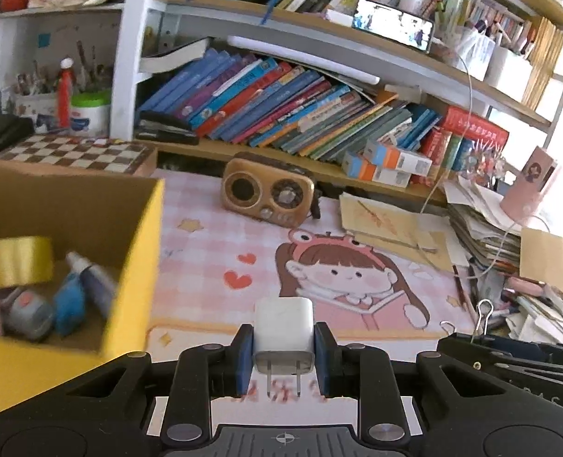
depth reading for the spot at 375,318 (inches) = 16
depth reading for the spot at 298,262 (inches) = 18
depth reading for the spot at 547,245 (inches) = 21
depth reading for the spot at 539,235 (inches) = 21
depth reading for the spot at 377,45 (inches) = 22
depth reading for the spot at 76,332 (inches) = 11
